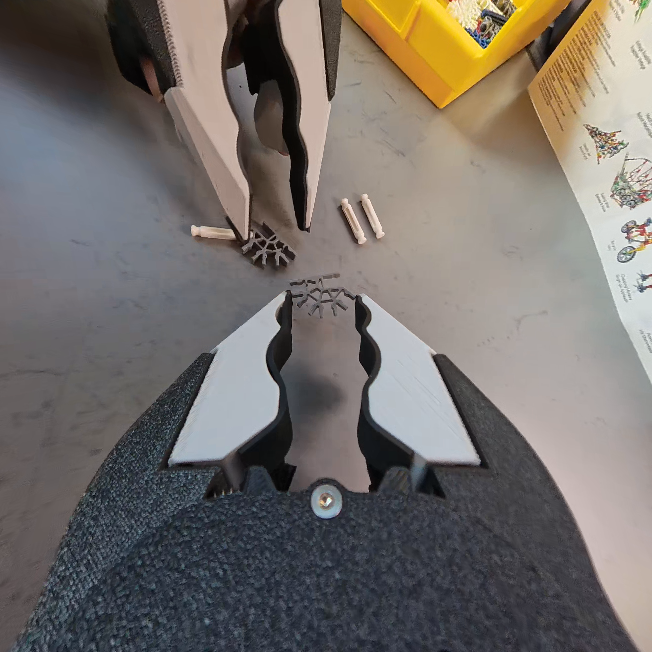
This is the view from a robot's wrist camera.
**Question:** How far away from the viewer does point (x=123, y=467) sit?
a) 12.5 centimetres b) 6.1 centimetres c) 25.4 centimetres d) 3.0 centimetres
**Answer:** b

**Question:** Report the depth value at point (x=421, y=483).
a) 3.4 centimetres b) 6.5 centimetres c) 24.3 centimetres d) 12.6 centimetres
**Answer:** b

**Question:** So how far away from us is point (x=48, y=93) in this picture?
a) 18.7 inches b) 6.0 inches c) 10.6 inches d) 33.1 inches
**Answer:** b

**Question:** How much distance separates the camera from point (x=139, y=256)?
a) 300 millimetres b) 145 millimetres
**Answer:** b

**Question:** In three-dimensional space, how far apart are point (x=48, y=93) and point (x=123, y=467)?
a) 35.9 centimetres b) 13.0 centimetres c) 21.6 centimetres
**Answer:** c

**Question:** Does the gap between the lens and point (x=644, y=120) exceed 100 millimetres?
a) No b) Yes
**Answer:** b

